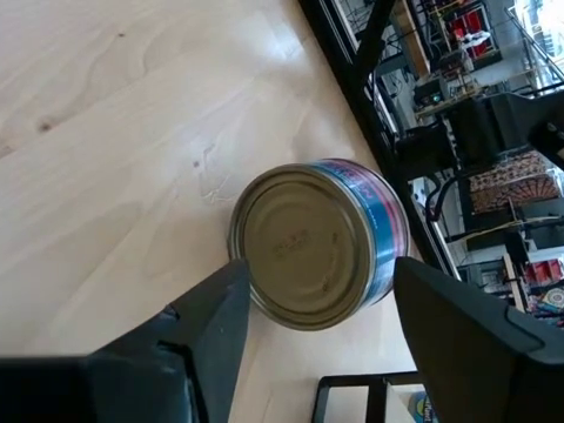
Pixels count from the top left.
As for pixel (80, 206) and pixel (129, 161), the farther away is pixel (129, 161).
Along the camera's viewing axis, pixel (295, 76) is 34.3 centimetres out.
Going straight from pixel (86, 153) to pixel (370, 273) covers 12.0 centimetres.
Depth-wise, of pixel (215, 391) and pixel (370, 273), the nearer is pixel (215, 391).
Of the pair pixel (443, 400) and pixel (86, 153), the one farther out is pixel (86, 153).
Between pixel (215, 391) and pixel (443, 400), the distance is 4.8 centimetres.
